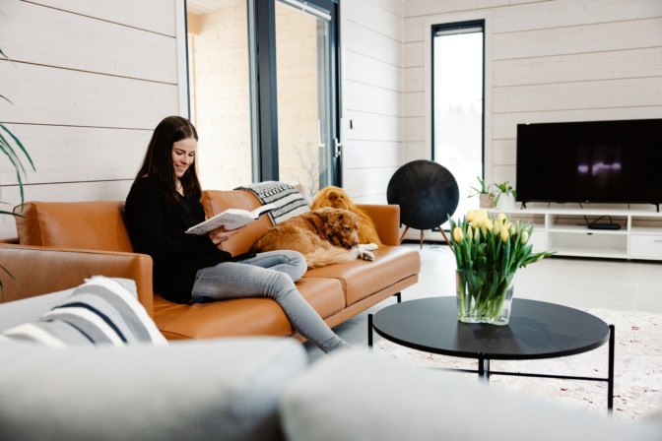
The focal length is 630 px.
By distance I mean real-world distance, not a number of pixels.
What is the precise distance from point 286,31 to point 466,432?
4.56 meters

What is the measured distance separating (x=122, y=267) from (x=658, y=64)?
534cm

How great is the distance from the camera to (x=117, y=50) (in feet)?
9.91

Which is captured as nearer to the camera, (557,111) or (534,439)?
(534,439)

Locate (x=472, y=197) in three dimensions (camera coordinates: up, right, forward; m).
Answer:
(0.24, 1.46, 6.50)

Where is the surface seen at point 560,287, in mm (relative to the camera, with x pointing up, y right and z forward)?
(-474, 1608, 4414)

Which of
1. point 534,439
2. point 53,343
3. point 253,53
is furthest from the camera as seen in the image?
point 253,53

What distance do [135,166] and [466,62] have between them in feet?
14.2

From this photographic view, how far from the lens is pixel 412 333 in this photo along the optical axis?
206 centimetres

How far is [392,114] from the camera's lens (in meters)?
6.55

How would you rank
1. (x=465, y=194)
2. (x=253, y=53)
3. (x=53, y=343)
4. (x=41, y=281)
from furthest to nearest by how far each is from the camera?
1. (x=465, y=194)
2. (x=253, y=53)
3. (x=41, y=281)
4. (x=53, y=343)

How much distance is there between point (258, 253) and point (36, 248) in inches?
47.1

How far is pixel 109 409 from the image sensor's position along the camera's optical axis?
1.61 ft

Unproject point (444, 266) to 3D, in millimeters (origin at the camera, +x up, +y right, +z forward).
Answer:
(-389, 967, 5344)

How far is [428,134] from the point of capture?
6656 mm

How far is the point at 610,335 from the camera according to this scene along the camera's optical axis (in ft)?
6.84

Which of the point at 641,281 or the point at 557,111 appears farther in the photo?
the point at 557,111

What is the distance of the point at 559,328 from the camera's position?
82.3 inches

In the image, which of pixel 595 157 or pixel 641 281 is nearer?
pixel 641 281

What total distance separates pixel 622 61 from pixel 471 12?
152cm

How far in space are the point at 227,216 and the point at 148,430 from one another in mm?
1849

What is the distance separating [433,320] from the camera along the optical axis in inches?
87.4

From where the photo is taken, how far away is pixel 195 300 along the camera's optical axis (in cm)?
245
